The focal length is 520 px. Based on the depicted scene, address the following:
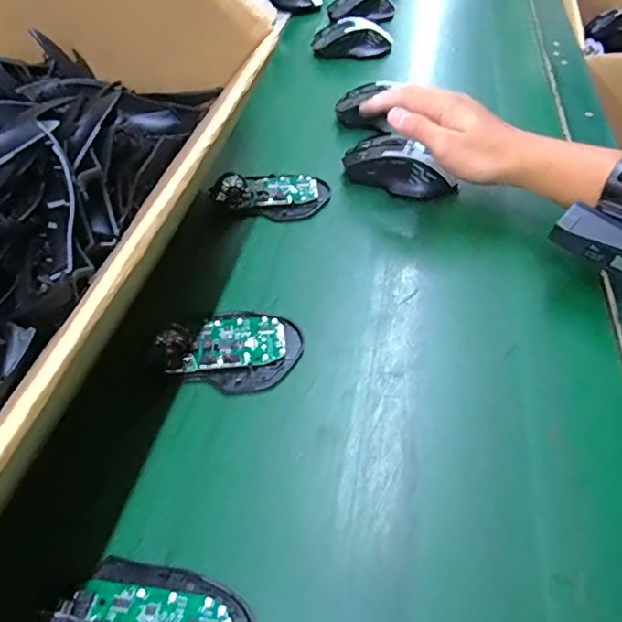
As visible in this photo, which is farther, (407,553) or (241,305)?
(241,305)

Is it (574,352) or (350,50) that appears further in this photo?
(350,50)

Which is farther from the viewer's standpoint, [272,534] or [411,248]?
[411,248]

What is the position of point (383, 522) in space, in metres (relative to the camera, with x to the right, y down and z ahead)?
(0.043, 0.125, 0.312)

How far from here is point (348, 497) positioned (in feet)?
1.07

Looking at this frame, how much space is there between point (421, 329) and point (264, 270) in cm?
14.1

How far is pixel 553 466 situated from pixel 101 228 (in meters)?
0.35

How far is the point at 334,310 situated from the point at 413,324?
2.51 inches

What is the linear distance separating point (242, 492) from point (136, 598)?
0.08 m

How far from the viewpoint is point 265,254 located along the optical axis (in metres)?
0.46

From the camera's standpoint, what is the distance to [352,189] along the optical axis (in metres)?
0.53

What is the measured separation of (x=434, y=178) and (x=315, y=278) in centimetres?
16.8

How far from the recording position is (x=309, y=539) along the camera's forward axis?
0.31 metres

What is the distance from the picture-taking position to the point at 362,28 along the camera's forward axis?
0.74 m

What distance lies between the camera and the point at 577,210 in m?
0.40

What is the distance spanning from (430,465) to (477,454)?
0.03 metres

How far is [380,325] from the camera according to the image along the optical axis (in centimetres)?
41.6

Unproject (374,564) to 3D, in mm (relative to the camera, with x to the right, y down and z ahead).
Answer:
(36, 144, 299)

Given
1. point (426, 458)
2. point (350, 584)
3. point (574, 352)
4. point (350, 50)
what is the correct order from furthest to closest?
point (350, 50) → point (574, 352) → point (426, 458) → point (350, 584)

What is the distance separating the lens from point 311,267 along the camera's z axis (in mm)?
458

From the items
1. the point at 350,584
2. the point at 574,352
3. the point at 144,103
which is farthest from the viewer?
the point at 144,103

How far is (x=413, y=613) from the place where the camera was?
0.940 feet

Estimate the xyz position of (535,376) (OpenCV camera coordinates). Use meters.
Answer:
(0.164, 0.048, 0.384)
